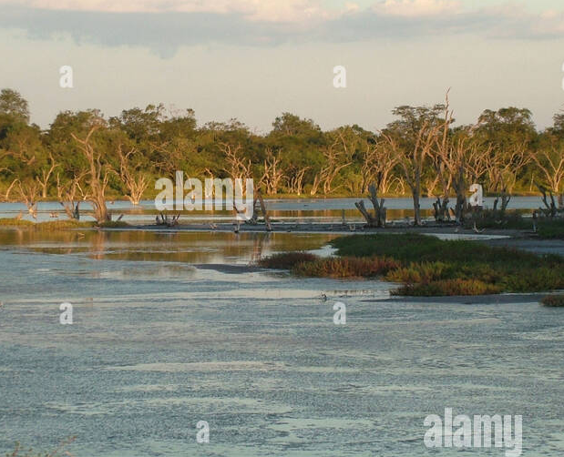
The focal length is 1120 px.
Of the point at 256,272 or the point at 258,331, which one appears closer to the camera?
the point at 258,331

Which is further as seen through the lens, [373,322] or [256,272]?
[256,272]

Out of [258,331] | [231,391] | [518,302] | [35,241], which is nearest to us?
[231,391]

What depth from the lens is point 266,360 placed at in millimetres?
19086

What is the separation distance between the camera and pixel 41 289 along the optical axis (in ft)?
103

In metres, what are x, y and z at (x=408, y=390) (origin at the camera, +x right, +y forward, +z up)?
(1.80, 16.07, -2.32)

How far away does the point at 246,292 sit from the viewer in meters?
30.8

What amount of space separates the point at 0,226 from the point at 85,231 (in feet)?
32.9

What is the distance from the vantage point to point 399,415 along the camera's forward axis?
1430 centimetres

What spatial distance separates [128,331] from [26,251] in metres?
28.9

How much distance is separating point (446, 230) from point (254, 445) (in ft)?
166

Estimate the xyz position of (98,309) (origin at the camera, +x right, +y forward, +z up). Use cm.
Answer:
(-438, 2651, -195)

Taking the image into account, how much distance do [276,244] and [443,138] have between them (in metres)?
12.1

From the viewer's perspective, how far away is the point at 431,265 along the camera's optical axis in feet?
113

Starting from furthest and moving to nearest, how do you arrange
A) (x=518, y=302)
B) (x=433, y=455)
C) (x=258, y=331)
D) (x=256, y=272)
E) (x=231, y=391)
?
(x=256, y=272) > (x=518, y=302) > (x=258, y=331) > (x=231, y=391) > (x=433, y=455)

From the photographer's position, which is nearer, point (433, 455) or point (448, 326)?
point (433, 455)

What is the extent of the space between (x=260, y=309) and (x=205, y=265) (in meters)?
14.5

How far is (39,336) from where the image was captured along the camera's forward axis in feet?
71.3

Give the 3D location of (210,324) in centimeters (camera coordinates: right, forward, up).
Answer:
(-154, 2387, -206)

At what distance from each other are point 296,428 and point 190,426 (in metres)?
1.28

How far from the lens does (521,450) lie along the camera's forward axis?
12.4 m

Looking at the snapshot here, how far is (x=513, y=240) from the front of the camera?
52.4 meters

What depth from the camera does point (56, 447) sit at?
11.9 meters
